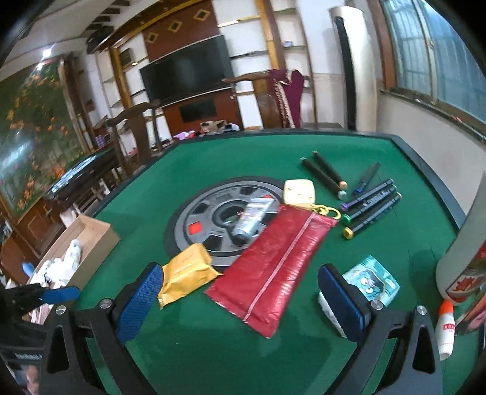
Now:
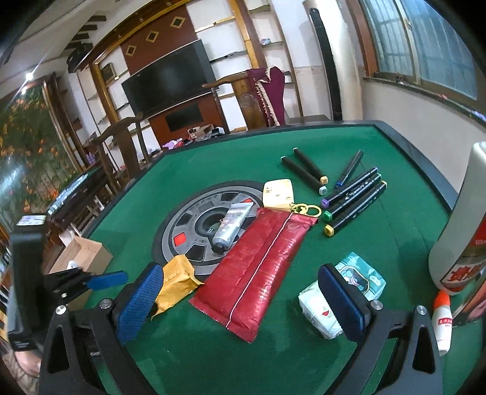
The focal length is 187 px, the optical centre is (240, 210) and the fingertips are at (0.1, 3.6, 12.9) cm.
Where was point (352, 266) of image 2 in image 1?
[370, 268]
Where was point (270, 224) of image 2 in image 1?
[293, 221]
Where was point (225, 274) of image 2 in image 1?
[246, 267]
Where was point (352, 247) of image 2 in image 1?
[369, 251]
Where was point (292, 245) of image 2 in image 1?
[314, 243]
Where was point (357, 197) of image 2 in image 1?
[374, 205]
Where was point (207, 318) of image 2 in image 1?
[223, 310]
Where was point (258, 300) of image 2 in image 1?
[279, 295]
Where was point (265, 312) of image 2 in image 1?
[285, 307]
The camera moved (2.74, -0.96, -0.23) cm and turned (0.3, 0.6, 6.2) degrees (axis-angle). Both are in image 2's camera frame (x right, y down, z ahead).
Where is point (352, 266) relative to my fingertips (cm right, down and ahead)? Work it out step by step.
In image 1: (370, 268)
Lens distortion: too large to triangulate
Depth by eye ≈ 15.5 cm
Right of the camera ≈ 11.2 cm
Down from the camera ≈ 5.5 cm
Offset = (right, down, depth) − fingertips = (11.2, 5.5, 15.5) − (0.1, 3.6, 12.9) = (11.1, 1.9, 2.6) cm
Is that point where the fingertips would close? no
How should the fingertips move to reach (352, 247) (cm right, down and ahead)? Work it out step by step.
In image 1: (369, 251)
Lens distortion: too large to triangulate
Depth by eye ≈ 19.0 cm
Right of the camera ≈ 13.3 cm
Down from the camera ≈ 4.4 cm
Offset = (right, down, depth) − fingertips = (13.3, 4.4, 19.0) − (0.1, 3.6, 12.9) = (13.2, 0.8, 6.1) cm
Is that point where the fingertips would close? no
